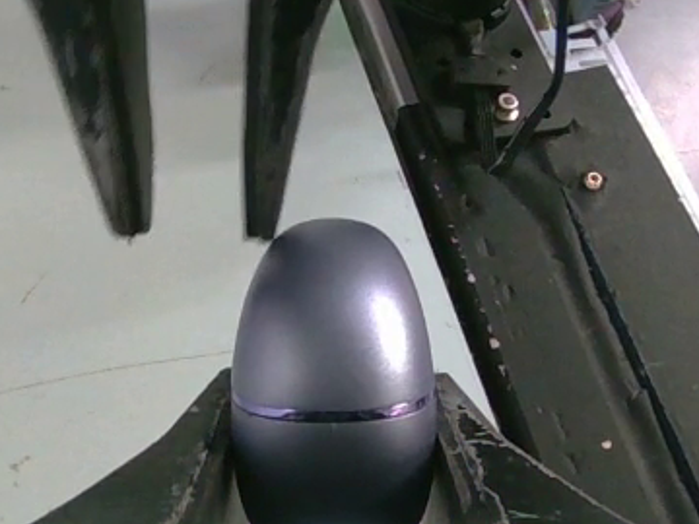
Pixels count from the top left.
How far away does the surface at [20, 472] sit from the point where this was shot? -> 30.8 centimetres
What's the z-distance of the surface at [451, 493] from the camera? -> 10.1 centimetres
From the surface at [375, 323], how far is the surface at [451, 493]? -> 2.4 centimetres
